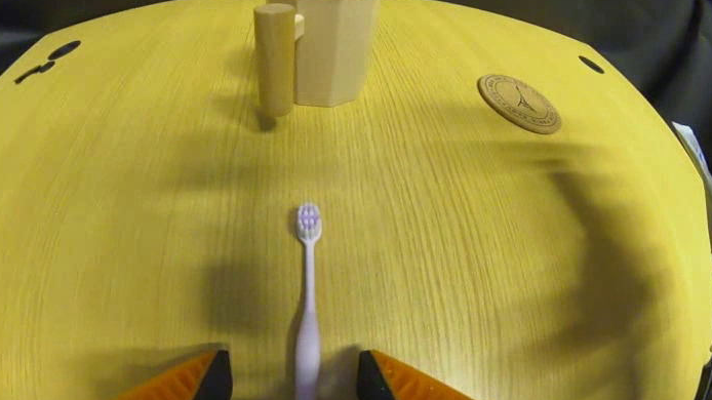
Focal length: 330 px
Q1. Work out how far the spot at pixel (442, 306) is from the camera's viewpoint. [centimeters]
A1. approx. 15.9 centimeters

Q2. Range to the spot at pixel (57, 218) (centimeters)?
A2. approx. 14.5 centimeters

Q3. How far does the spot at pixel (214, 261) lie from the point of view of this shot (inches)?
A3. approx. 6.0 inches

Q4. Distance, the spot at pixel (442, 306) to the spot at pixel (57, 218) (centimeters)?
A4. approx. 23.9 centimeters

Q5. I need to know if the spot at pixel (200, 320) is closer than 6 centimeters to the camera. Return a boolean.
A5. false

